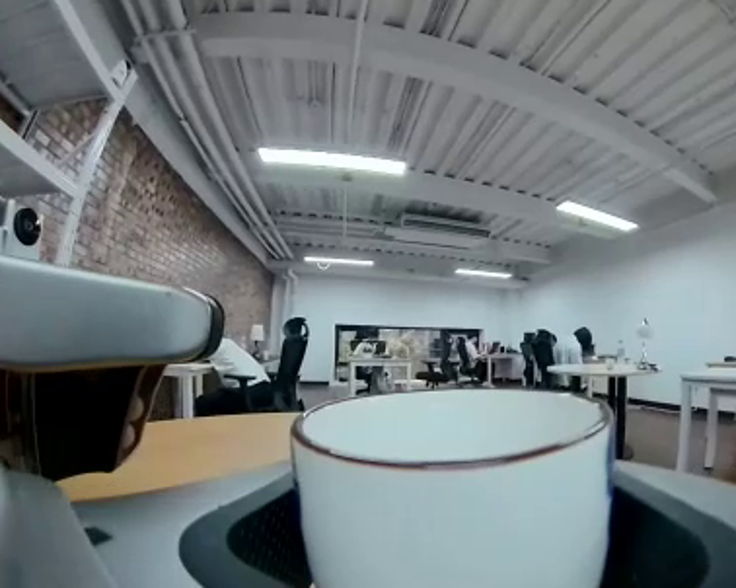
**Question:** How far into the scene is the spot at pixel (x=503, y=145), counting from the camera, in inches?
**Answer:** approx. 98.8 inches

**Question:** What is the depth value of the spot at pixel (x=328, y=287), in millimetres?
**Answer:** approx. 5387 millimetres

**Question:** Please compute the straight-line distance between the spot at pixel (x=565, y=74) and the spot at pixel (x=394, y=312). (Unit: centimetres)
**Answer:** approx. 440.4 centimetres

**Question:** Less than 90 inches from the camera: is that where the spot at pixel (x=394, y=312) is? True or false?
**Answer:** false

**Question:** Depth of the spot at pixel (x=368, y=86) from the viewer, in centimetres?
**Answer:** approx. 213.8 centimetres

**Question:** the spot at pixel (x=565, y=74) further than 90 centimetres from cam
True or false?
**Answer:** true

